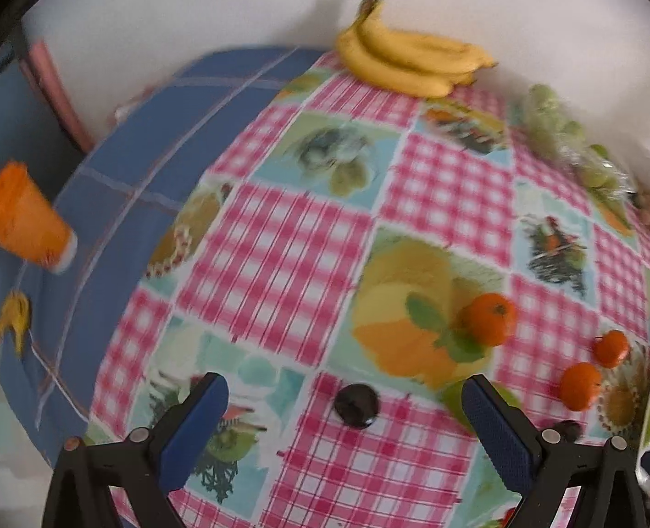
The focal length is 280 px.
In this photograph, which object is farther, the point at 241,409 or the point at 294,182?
the point at 294,182

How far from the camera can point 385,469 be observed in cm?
13.9

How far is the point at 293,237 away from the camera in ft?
0.700

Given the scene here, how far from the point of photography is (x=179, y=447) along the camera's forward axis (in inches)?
2.46

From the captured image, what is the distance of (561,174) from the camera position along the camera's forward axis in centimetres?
24.8

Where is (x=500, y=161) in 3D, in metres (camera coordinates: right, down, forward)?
(0.188, -0.118, 0.250)

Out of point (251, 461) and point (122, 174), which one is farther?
point (122, 174)

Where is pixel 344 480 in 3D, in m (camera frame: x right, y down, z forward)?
(0.010, 0.133, 0.137)

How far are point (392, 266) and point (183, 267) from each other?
0.163 meters

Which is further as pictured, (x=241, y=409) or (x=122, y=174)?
(x=122, y=174)

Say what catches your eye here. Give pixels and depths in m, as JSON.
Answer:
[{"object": "small dark fruit", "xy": [356, 404], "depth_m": 0.142}, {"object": "bananas", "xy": [410, 63], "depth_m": 0.272}]

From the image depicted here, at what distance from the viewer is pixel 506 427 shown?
62 mm

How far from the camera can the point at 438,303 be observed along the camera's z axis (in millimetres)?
187

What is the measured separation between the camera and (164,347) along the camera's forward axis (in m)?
0.178

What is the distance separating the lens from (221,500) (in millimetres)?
129

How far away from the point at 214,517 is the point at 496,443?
0.185 meters

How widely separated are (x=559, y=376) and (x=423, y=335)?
0.131m

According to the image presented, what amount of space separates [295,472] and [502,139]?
39.0 centimetres
